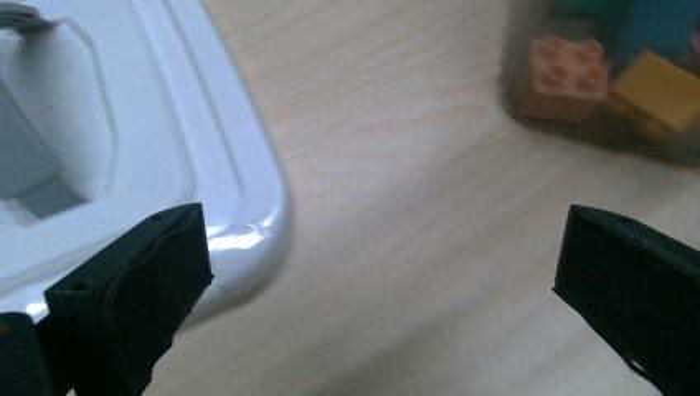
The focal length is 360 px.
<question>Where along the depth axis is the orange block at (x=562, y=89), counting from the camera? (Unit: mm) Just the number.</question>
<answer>170</answer>
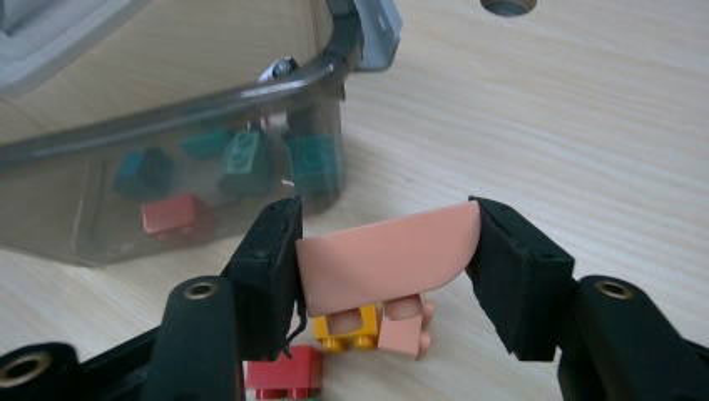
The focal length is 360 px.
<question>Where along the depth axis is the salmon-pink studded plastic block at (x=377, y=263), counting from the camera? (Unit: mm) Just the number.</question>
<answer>88</answer>
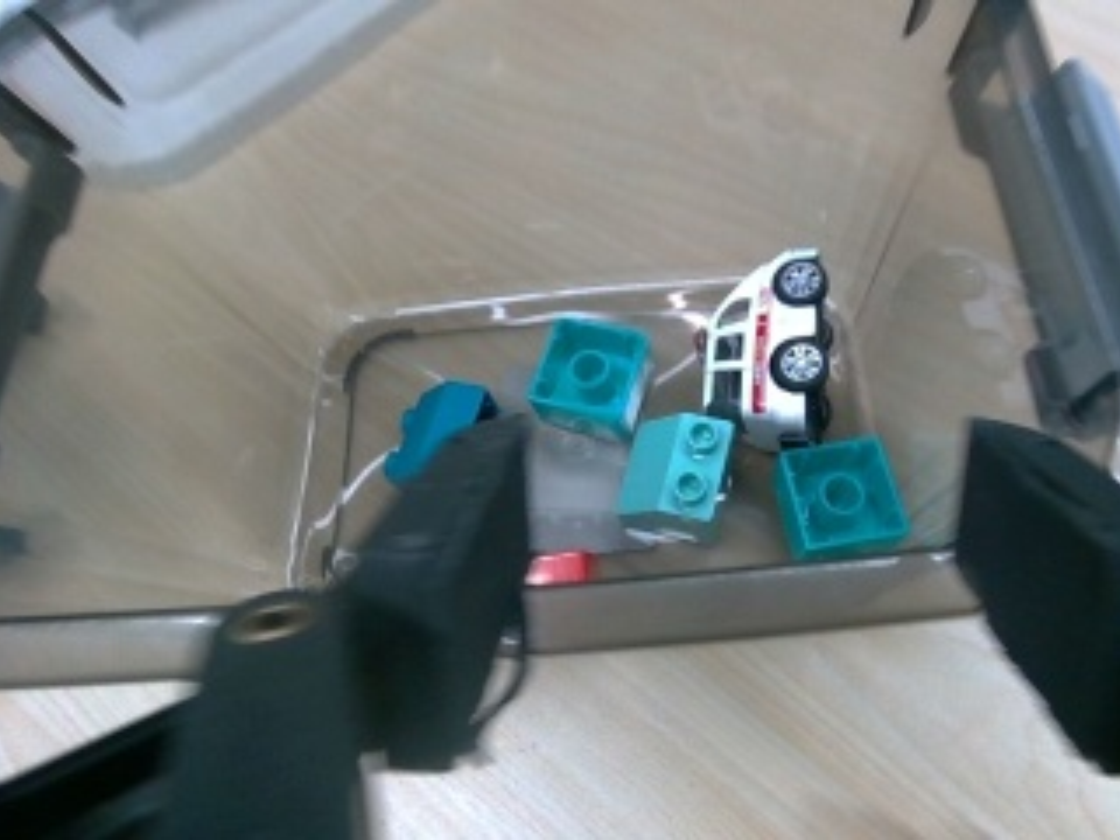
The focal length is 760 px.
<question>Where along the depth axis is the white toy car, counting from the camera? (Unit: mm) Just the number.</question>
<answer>228</answer>
